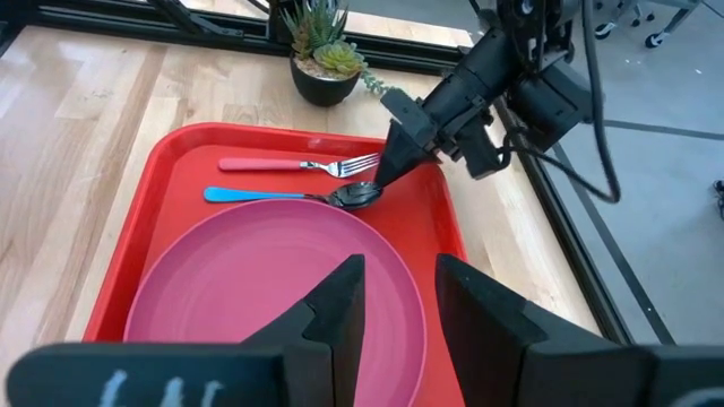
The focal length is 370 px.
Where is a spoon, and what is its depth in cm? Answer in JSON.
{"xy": [355, 196], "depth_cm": 42.4}
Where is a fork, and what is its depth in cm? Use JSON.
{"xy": [343, 169], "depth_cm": 46.4}
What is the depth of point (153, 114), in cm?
45.9
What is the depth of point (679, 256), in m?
1.768
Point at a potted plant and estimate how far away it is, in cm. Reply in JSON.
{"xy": [328, 63], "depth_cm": 48.6}
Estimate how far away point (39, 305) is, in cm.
30.7
